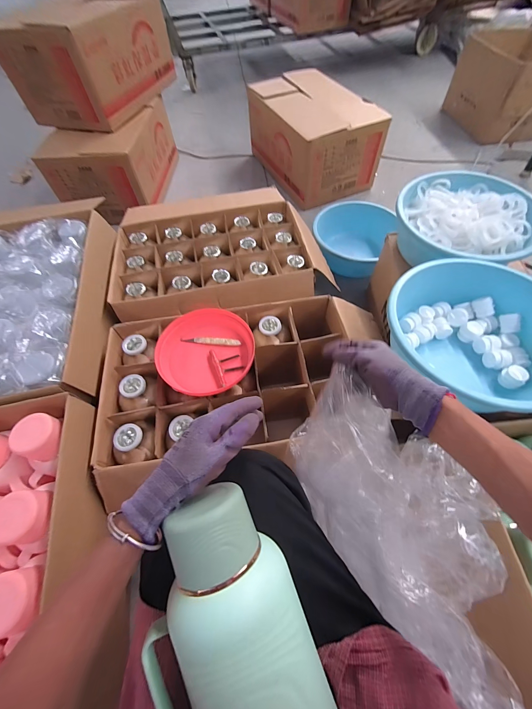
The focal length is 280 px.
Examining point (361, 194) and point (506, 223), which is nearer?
point (506, 223)

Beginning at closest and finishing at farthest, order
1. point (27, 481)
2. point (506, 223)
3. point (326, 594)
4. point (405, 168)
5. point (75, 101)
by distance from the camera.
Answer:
point (326, 594) → point (27, 481) → point (506, 223) → point (75, 101) → point (405, 168)

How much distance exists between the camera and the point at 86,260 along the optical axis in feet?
2.755

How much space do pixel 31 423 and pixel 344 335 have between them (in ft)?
2.354

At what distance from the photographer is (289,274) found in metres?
0.851

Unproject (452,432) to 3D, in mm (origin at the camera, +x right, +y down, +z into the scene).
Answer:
(201, 84, 304)

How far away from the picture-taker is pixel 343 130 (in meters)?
1.135

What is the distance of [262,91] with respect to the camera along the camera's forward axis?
1.338 meters

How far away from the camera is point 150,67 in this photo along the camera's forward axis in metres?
1.295

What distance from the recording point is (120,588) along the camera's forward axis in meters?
0.253

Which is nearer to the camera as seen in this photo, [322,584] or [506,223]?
[322,584]

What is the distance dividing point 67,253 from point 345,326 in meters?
0.832

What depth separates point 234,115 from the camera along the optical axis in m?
1.881

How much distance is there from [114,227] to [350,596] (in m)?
1.183

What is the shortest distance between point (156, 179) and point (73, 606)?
1.607 meters

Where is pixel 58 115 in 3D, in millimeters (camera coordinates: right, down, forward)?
(-856, -983, 1179)

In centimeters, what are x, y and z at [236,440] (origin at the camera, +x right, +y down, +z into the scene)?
(-3.1, 9.3, 30.5)

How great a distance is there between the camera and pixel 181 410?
65.8 centimetres

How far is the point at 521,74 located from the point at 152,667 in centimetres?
239.0

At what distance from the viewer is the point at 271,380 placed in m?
0.818

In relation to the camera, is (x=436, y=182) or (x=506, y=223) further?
(x=436, y=182)

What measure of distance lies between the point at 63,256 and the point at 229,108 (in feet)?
5.922

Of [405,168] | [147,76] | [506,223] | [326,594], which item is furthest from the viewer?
[405,168]
